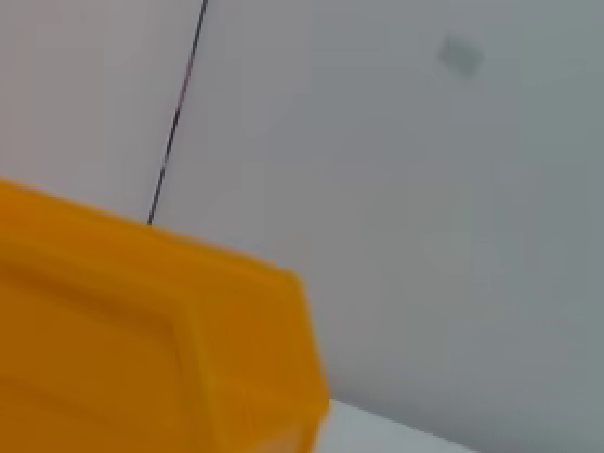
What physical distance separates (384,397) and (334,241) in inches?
4.77

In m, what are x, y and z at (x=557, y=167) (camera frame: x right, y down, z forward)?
(0.180, -0.042, 0.923)

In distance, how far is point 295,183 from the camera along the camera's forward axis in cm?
98.7

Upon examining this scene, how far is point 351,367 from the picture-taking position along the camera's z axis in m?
0.97

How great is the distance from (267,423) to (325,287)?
0.35 meters

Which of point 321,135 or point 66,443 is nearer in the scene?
point 66,443

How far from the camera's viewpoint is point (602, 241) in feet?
3.00

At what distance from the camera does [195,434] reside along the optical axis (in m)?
0.52

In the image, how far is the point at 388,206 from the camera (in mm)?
964

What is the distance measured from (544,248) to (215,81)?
278 millimetres

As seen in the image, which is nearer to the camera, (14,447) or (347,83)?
(14,447)

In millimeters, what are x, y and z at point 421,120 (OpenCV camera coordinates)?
(86, -77, 955)

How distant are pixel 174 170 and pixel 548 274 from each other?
29.6cm

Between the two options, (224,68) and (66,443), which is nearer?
(66,443)

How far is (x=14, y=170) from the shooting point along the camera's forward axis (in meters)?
0.84

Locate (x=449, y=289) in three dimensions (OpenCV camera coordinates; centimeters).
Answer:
(10.6, 4.5, 95.0)

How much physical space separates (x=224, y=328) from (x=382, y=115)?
1.164ft

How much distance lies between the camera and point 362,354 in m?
0.97

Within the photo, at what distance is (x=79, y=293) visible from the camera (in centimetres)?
53.1

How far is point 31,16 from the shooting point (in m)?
0.81

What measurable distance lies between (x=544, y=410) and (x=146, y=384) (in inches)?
18.83
